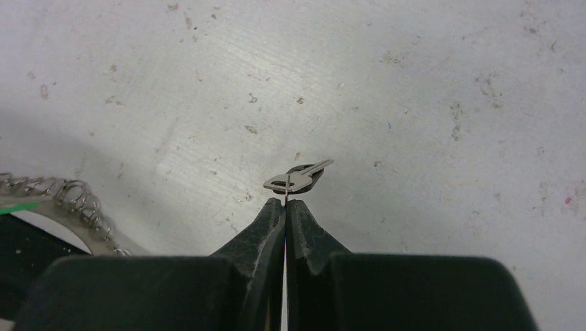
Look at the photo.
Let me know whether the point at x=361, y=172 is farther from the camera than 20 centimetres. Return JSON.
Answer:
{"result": true}
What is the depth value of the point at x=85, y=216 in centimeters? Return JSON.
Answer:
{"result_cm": 24.9}
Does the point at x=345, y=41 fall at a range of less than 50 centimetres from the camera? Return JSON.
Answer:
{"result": true}
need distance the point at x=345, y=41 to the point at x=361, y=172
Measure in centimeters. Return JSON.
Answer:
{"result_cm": 10.2}
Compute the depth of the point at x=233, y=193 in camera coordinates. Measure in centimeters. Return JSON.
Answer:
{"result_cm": 24.2}
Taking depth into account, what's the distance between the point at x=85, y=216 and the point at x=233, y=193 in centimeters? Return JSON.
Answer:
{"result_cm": 12.8}
